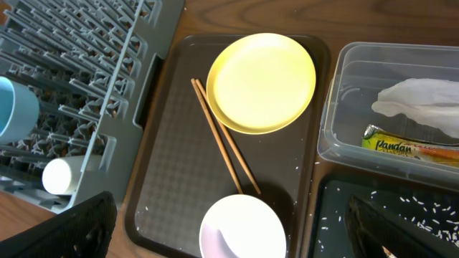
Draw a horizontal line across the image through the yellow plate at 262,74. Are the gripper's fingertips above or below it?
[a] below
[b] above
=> a
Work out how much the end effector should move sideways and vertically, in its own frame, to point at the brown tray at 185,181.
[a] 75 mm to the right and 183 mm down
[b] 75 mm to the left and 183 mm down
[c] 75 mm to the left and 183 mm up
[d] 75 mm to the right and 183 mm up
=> b
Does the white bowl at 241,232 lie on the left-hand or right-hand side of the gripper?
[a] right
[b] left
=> a
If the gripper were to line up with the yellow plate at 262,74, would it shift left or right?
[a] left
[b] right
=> b
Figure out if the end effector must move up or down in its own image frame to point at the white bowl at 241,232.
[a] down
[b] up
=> a
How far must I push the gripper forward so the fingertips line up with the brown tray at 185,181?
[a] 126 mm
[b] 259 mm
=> b
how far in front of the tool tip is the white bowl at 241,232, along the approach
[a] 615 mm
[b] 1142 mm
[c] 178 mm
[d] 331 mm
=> c
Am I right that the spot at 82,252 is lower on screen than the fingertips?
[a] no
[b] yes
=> b
